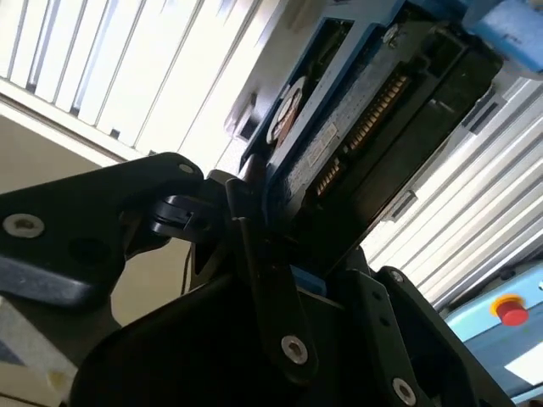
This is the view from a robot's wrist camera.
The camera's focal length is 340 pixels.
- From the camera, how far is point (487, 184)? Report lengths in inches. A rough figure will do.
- 14 inches
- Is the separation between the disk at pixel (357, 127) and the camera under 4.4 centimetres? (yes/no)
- No
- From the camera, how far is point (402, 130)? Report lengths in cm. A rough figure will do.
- 9 centimetres
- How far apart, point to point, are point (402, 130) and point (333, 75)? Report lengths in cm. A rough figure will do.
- 4 centimetres
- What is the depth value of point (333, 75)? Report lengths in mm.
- 116 millimetres
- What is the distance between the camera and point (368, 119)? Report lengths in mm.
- 93 millimetres
